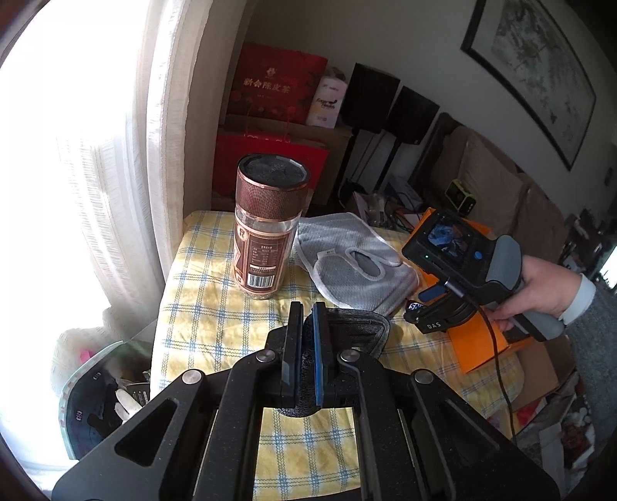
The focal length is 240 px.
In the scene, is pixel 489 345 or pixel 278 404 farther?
pixel 489 345

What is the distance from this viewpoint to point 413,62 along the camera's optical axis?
729mm

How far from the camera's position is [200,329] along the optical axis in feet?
0.77

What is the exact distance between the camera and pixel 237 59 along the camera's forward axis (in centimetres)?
42.9

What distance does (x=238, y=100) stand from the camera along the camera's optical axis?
0.51 meters

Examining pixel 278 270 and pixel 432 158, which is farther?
pixel 432 158

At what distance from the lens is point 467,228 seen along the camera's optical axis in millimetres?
223

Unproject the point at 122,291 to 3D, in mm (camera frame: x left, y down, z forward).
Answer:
(332, 79, 330)

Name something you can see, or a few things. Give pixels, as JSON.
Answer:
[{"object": "black strap", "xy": [354, 323]}]

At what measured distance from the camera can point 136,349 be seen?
1.117 feet

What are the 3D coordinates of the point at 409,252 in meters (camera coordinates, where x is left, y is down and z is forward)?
(-0.104, 0.004, 0.225)

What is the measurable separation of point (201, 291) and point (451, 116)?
4.244ft

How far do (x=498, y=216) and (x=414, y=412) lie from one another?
50.50 inches

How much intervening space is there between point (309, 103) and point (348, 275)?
500mm

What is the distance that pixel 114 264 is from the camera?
0.930ft

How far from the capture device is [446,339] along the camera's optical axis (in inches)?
12.06

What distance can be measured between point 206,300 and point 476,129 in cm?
142.8

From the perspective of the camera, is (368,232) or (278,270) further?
(368,232)
